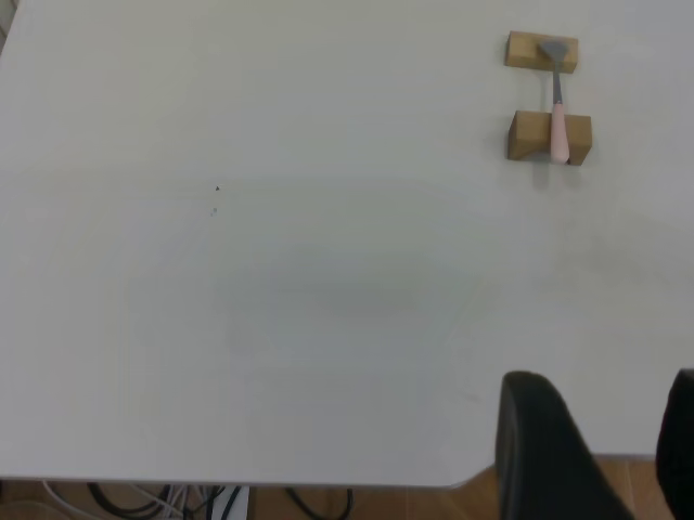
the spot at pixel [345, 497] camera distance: 121.0 cm
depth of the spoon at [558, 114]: 54.1 cm
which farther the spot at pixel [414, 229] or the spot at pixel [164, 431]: the spot at pixel [414, 229]
